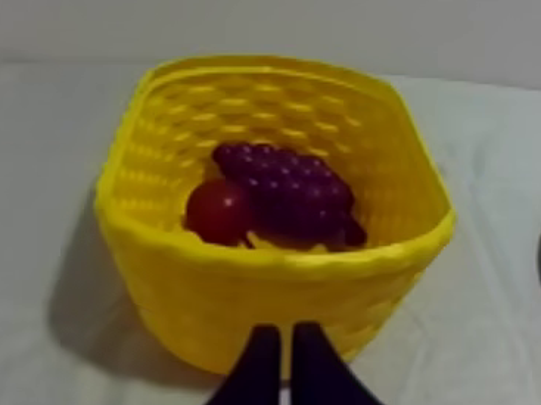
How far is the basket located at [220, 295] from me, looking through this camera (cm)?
26.2
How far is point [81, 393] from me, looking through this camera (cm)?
30.3
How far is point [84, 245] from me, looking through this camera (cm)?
40.6
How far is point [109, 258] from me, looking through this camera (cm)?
39.6
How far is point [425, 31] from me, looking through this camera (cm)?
64.6
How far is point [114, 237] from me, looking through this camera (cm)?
27.1
